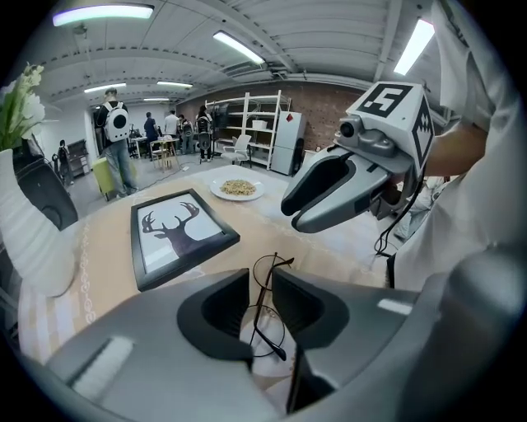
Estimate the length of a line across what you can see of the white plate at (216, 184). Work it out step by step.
Physical size ≈ 14.9 cm
Edge pixels: (210, 187), (263, 187)
Apparent size = 263 - 210 = 53 px
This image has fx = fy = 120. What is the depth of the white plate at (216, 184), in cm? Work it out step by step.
Depth = focal length * physical size / apparent size = 120 * 14.9 / 53 = 33.7 cm
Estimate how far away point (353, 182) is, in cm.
9.7
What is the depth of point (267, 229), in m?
0.224
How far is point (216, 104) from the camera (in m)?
3.107
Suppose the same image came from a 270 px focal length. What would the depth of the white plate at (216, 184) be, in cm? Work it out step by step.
Depth = focal length * physical size / apparent size = 270 * 14.9 / 53 = 75.9 cm
